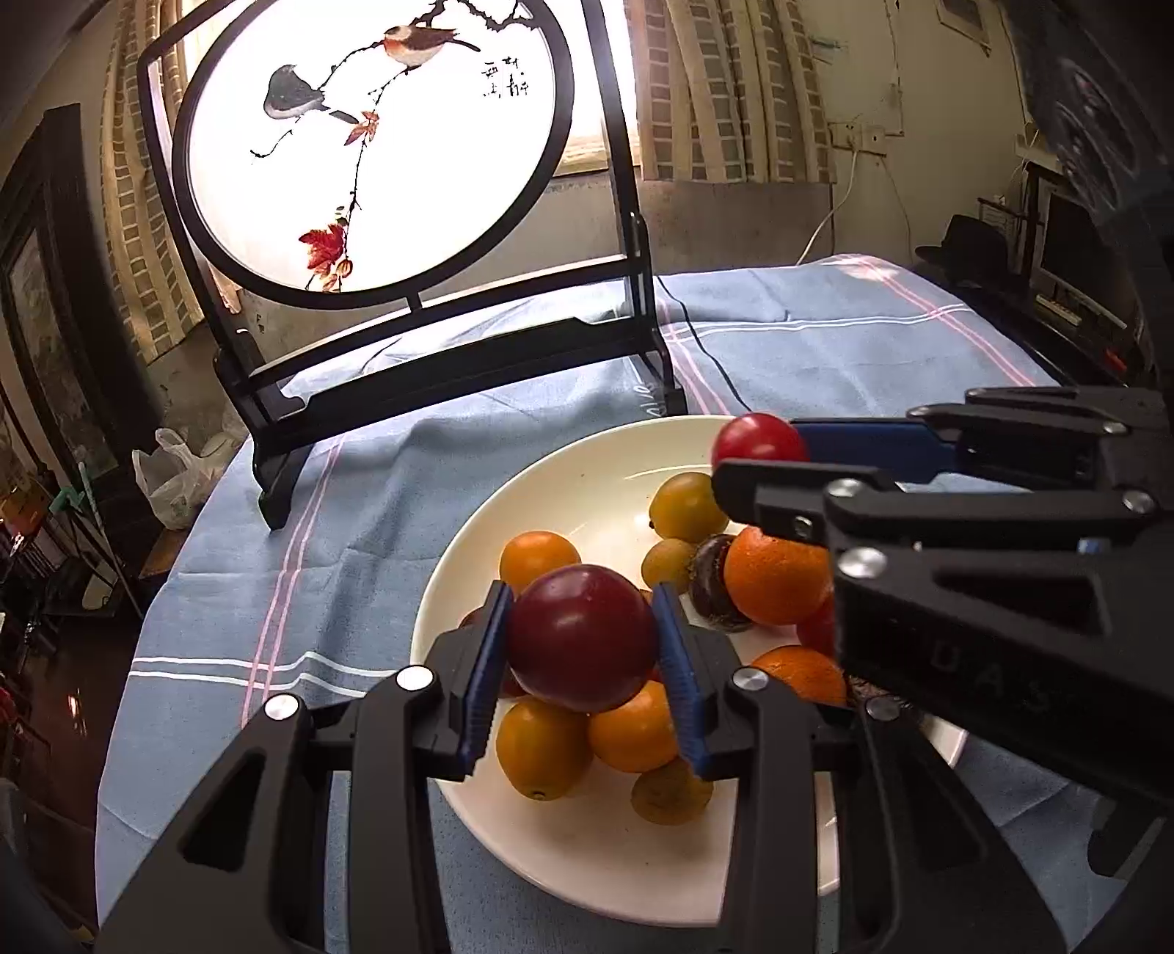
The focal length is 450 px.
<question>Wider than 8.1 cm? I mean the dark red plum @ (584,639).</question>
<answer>no</answer>
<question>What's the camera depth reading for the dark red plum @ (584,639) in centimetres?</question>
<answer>9.5 cm</answer>
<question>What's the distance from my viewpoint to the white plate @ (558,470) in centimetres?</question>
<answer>25.8 cm</answer>
